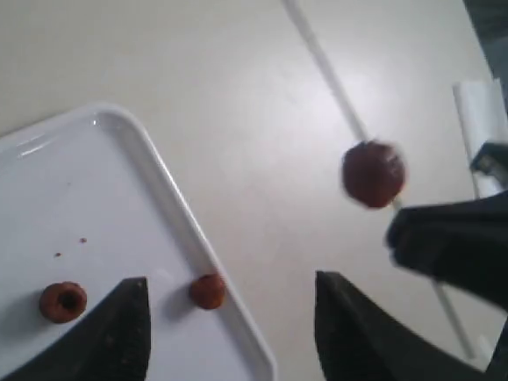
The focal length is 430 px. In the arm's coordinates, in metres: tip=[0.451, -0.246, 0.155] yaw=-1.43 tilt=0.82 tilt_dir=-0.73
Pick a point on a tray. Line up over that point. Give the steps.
Tray: at (78, 186)
Going straight down, the gripper lands at: (37, 275)
Error right in the picture ≈ 0.022 m
Error up in the picture ≈ 0.054 m
Picture right, in the arm's axes = (cos(yaw), sin(yaw)) = (cos(-1.43), sin(-1.43)) = (0.140, -0.990)
Picture up, in the arm's axes = (-sin(yaw), cos(yaw)) = (0.990, 0.140)
Move = error right · picture right + error up · picture up = 0.022 · (0.140, -0.990) + 0.054 · (0.990, 0.140) = (0.057, -0.014) m
Goal = tip + move = (0.451, -0.246) + (0.057, -0.014) = (0.508, -0.260) m
Length of the move = √(0.057² + (-0.014)²) = 0.059 m
Lined up already (within 0.02 m)? 0.059 ≥ 0.02, so no
